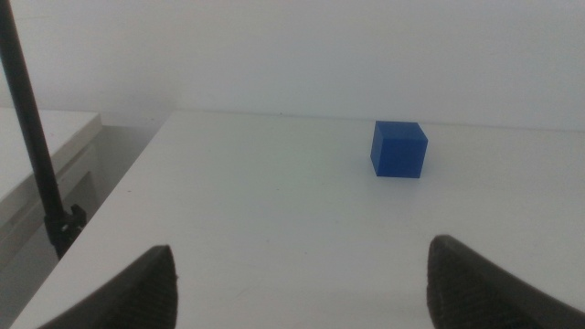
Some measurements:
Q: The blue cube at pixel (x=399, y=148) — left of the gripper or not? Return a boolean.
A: false
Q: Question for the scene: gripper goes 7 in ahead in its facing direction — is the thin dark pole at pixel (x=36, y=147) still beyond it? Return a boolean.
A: true
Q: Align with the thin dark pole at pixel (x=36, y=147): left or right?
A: left
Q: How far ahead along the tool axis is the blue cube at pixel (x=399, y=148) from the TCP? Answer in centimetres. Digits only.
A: 33.9
